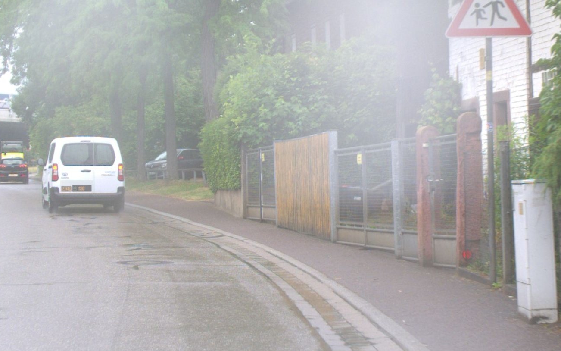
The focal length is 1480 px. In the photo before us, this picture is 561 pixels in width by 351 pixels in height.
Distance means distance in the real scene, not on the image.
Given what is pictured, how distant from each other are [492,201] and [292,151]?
10474mm

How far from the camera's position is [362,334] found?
1158 centimetres

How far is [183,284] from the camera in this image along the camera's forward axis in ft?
51.4

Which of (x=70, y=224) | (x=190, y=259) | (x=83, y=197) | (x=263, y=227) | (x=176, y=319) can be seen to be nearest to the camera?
(x=176, y=319)

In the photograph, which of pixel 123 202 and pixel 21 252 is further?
pixel 123 202

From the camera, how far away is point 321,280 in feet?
54.2

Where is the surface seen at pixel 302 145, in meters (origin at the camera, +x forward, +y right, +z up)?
(25.41, 0.37, 0.50)

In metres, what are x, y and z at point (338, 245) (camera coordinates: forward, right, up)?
(22.04, 0.87, -1.04)

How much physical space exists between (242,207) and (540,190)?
21.0m

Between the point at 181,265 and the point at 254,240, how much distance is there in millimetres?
5563

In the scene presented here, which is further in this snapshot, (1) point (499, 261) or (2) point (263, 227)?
(2) point (263, 227)

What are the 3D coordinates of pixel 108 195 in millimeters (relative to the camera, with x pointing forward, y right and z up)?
(33953, -3958, -471)

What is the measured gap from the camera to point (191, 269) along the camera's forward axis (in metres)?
17.3

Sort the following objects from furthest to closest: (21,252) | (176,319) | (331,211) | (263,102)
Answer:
(263,102) > (331,211) > (21,252) > (176,319)

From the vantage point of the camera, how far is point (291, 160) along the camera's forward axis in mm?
26340

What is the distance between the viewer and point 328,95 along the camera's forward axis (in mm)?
30646

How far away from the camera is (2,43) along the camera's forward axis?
2839 inches

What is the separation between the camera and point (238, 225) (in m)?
27.4

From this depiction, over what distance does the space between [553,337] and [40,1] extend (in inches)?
1899

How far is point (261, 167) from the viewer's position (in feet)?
98.9

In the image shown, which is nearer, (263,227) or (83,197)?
(263,227)

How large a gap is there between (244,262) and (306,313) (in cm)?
590

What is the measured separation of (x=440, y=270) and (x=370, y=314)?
3.82 metres
